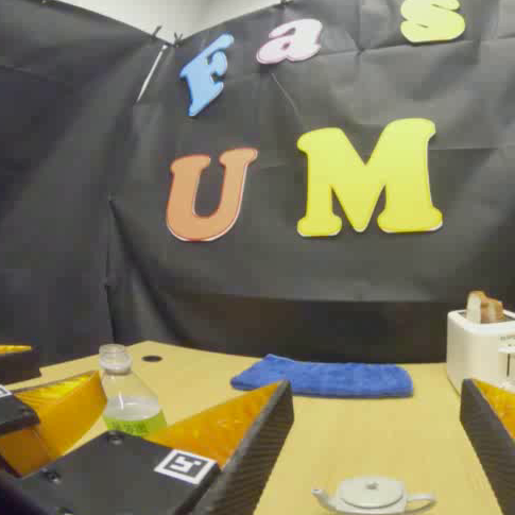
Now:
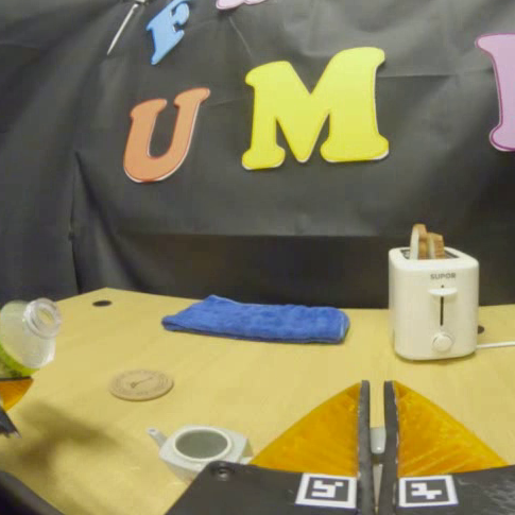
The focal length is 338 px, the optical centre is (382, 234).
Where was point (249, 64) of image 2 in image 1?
[298, 127]
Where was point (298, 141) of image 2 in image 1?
[355, 211]
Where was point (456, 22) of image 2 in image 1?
[496, 92]
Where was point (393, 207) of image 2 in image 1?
[447, 274]
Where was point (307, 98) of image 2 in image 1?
[362, 168]
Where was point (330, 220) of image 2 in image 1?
[389, 284]
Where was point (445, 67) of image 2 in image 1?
[490, 140]
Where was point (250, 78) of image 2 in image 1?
[301, 143]
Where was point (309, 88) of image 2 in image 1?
[364, 159]
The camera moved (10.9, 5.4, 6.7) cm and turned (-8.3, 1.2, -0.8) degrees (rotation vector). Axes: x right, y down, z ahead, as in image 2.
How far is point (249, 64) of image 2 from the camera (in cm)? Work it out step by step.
Same point in image 1: (298, 127)
Lens distortion: too large to triangulate
Estimated depth: about 74.6 cm
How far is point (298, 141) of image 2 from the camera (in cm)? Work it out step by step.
Same point in image 1: (355, 211)
Lens distortion: too large to triangulate
Estimated depth: about 72.8 cm
